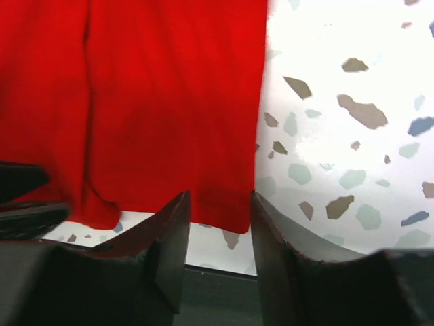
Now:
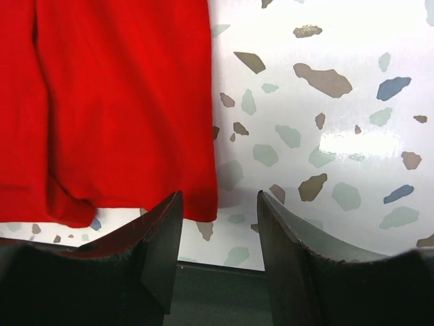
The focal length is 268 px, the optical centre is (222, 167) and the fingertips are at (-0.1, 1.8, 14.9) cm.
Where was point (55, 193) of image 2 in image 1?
[87, 194]
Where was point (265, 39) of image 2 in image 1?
[314, 69]
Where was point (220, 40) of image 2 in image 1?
[272, 64]
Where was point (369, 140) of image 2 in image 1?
[396, 169]
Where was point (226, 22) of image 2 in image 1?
[279, 48]
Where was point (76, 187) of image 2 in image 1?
[107, 189]
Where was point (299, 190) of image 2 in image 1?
[326, 208]
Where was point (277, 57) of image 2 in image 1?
[323, 86]
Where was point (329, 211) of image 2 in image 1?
[351, 229]
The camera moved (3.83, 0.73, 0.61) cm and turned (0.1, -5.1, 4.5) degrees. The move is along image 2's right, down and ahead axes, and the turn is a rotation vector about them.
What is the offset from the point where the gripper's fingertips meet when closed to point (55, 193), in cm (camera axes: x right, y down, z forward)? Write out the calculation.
Same point in image 1: (87, 194)
Lens distortion: small
Without the rotation = (87, 194) rotated by (-0.1, 5.1, -4.5) degrees = (118, 203)
Disparity in x = 118 − 55 = 63 px
Pixels from centre = 118 − 222 = -104 px
Depth = (focal length × move right − pixels from centre × move ahead) ÷ disparity = (268 × 3.83 − (-104) × 0.61) ÷ 63 = (1026.44 − (-63.44)) ÷ 63 = 1089.88 ÷ 63 = 17.3 cm
Right of the camera = (x − centre x) × depth ÷ focal length = (55 − 222) × 17.3 ÷ 268 = -10.8 cm
Down from the camera = (y − centre y) × depth ÷ focal length = (193 − 167) × 17.3 ÷ 268 = 1.7 cm
From the fingertips = (right, down, depth) − fingertips = (-10.8, 1.7, 17.3) − (-0.1, 1.8, 14.9) = (-10.7, -0.1, 2.4) cm
Between the fingers? no
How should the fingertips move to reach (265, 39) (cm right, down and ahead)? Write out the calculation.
Same point in image 1: (314, 69)
Lens distortion: small
Without the rotation = (314, 69) rotated by (-0.1, 5.1, -4.5) degrees = (333, 58)
Disparity in x = 333 − 265 = 68 px
Pixels from centre = 333 − 222 = 111 px
Depth = (focal length × move right − pixels from centre × move ahead) ÷ disparity = (268 × 3.83 − 111 × 0.61) ÷ 68 = (1026.44 − 67.71) ÷ 68 = 958.73 ÷ 68 = 14.1 cm
Right of the camera = (x − centre x) × depth ÷ focal length = (265 − 222) × 14.1 ÷ 268 = 2.3 cm
Down from the camera = (y − centre y) × depth ÷ focal length = (39 − 167) × 14.1 ÷ 268 = -6.7 cm
From the fingertips = (right, down, depth) − fingertips = (2.3, -6.7, 14.1) − (-0.1, 1.8, 14.9) = (2.4, -8.5, -0.8) cm
Between the fingers? no
